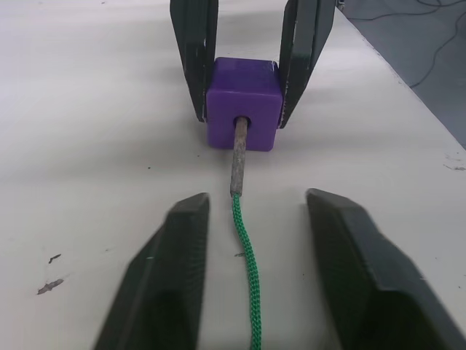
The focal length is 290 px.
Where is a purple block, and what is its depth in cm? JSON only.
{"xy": [244, 102], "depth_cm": 10.8}
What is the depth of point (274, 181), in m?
0.115
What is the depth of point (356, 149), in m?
0.127
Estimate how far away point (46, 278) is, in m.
0.092
